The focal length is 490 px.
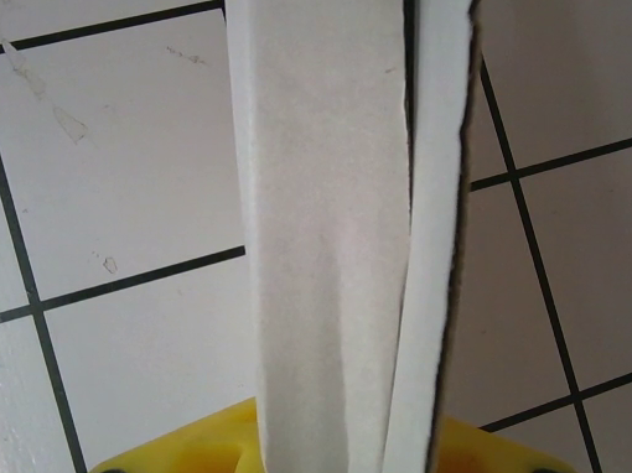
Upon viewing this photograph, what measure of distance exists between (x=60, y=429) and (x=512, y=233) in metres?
0.197

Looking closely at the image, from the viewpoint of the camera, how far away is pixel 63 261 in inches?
7.32

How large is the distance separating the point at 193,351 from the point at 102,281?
0.044 m

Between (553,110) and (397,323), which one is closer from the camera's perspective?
(397,323)

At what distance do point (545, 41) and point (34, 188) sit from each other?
0.733 ft

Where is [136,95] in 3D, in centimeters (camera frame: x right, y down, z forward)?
(-7.1, -5.6, 19.3)

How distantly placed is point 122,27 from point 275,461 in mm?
186

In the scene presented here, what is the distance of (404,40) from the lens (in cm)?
6.2

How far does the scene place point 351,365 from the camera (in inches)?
2.51

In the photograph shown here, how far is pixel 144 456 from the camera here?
0.222ft

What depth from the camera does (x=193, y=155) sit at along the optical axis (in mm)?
194

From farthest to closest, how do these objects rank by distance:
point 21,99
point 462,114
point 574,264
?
1. point 574,264
2. point 21,99
3. point 462,114

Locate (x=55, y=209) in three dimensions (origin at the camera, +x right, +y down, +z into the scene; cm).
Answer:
(-10.0, -1.0, 18.6)

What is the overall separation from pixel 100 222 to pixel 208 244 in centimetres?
4.2

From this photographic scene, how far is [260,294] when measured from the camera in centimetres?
6.4

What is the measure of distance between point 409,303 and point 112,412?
164mm

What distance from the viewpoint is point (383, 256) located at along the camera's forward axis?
6.2 centimetres

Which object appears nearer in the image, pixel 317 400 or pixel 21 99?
pixel 317 400

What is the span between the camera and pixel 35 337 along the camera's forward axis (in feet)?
0.601

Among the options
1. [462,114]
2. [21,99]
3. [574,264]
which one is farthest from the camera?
[574,264]

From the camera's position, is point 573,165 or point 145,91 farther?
point 573,165

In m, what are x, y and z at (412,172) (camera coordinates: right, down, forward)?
(0.012, -0.008, 0.062)

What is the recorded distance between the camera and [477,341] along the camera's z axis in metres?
0.205
